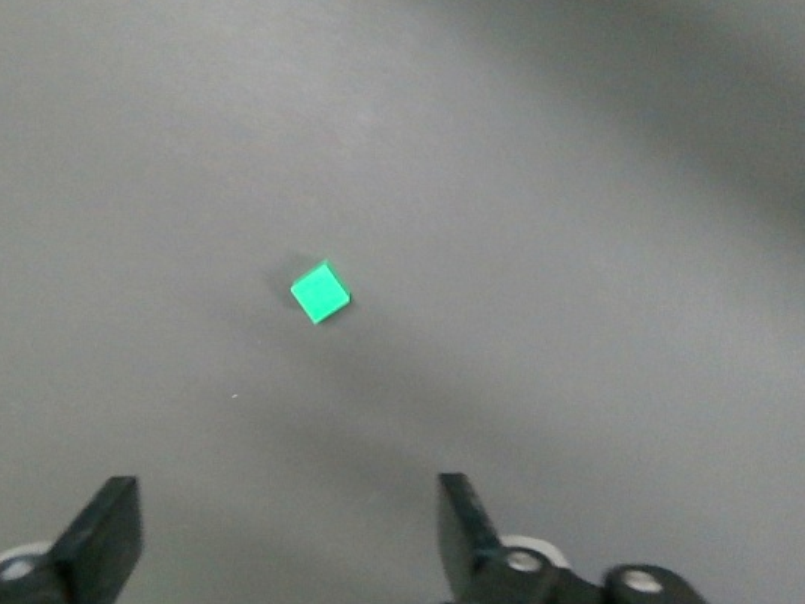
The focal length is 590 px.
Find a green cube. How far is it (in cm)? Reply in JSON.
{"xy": [320, 291], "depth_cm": 49.7}
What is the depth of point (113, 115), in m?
0.49
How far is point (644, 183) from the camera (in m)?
0.48
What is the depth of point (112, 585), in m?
0.13
